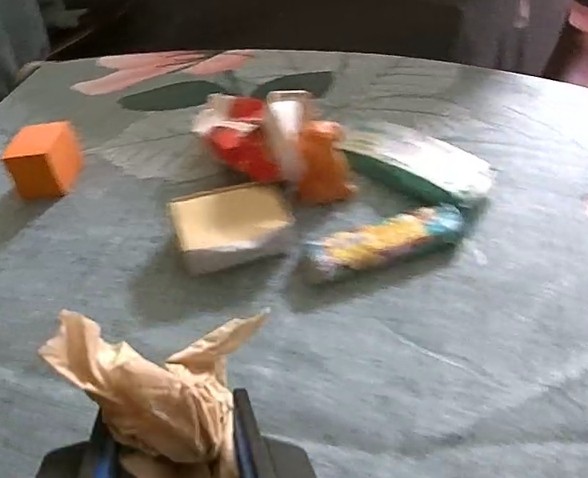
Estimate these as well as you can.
* **lens-to-crumpled brown paper ball at (168, 407) distance:** 4 in
* **camera range to the small beige box at (232, 230):** 9 in
* **the spot at pixel (14, 310) distance from viewpoint:** 9 in
* **viewer distance to the spot at pixel (454, 318):** 8 in
* **distance from camera to the grey-green floral tablecloth at (456, 391):** 7 in
* **Euclidean the colourful candy tube at (384, 239)–the green-white packet at (424, 166):** 2 in
* **the red-orange wrapper at (272, 142) camera depth:** 9 in
* **more remote of the green-white packet at (424, 166) and the spot at pixel (306, 333):** the green-white packet at (424, 166)
